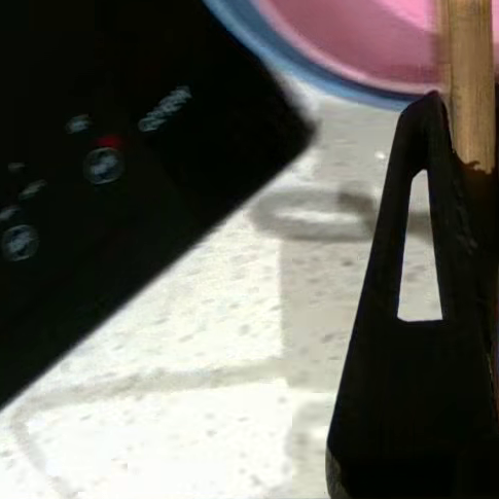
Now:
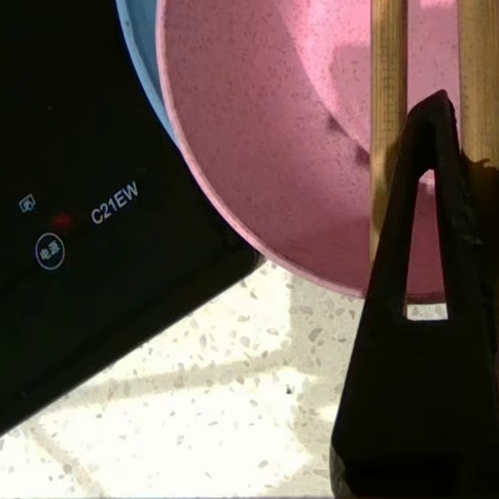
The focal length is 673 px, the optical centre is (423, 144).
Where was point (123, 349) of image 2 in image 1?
[180, 246]
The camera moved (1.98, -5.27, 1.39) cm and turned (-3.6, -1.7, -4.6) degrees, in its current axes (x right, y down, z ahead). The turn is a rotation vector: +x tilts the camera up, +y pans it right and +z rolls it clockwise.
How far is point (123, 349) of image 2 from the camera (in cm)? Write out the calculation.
In image 1: (180, 246)
Lens distortion: small
With the camera's turn undone = (180, 246) rotated by (3.6, 1.7, 4.6) degrees = (198, 184)
Disparity in y = 184 − 349 = -165 px
Pixels from centre = 184 − 144 = 40 px
Depth = (focal length × move down − pixels from centre × move ahead) ÷ disparity = (673 × (-5.27) − 40 × 1.39) ÷ (-165) = (-3546.71 − 55.6) ÷ (-165) = -3602.31 ÷ (-165) = 21.8 cm
